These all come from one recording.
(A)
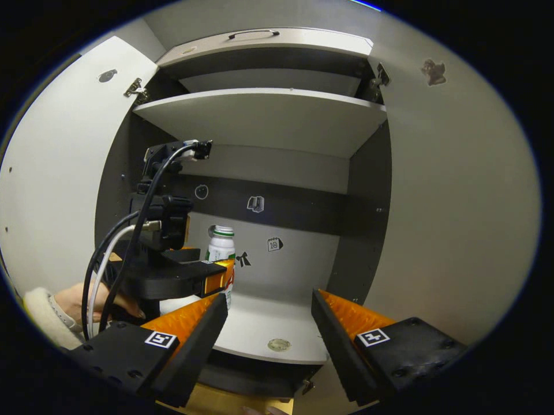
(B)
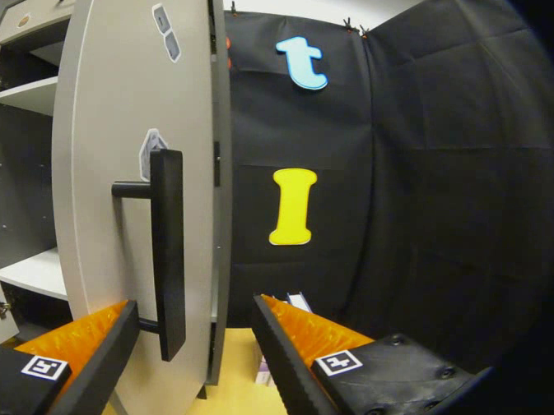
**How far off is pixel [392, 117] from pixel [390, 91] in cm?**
Roughly 12.1cm in a straight line.

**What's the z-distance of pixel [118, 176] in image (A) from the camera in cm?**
Estimated at 27.2cm.

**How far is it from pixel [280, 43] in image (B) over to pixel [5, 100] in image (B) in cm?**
It comes to 101.3cm.

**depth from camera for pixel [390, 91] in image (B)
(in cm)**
About 92.3cm from the camera.

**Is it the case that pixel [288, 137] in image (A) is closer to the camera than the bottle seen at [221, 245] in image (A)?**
no

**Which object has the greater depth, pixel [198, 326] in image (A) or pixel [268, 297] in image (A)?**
Pixel [268, 297] in image (A) is further away.

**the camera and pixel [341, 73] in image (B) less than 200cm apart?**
yes

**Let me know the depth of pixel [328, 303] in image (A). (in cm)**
Maybe 11.7cm.

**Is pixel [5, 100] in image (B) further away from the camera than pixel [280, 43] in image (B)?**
no

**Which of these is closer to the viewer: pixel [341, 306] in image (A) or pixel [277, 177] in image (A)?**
Pixel [341, 306] in image (A), by the look of it.

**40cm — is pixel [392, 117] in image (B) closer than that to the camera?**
no

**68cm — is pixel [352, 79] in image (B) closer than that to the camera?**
no

